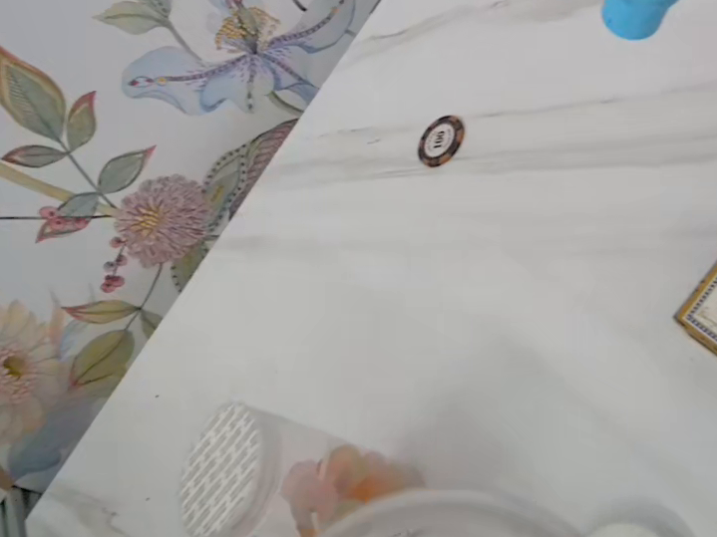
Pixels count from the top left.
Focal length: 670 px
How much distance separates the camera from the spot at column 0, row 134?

60.5 cm.

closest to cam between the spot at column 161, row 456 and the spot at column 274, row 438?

The spot at column 274, row 438.

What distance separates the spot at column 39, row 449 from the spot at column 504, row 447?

55.3 cm.

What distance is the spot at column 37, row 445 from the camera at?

73.3 cm.

